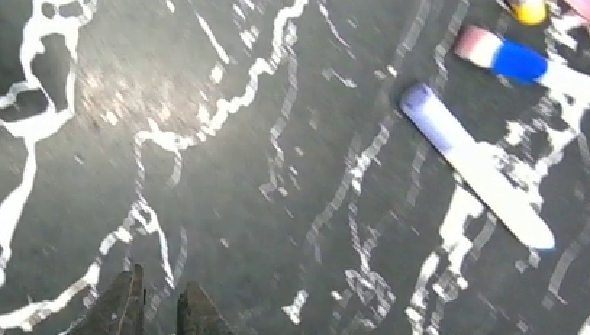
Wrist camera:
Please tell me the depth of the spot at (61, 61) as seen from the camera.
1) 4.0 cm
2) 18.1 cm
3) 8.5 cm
2) 18.1 cm
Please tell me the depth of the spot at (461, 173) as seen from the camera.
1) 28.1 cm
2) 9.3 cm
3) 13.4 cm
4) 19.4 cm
1) 28.1 cm
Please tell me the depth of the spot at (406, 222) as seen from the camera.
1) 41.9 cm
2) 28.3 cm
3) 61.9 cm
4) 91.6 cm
2) 28.3 cm
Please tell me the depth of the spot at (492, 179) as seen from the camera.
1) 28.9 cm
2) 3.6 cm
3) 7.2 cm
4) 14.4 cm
1) 28.9 cm
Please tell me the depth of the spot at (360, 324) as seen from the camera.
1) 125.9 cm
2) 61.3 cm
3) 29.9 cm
3) 29.9 cm
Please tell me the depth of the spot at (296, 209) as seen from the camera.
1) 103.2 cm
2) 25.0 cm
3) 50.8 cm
2) 25.0 cm
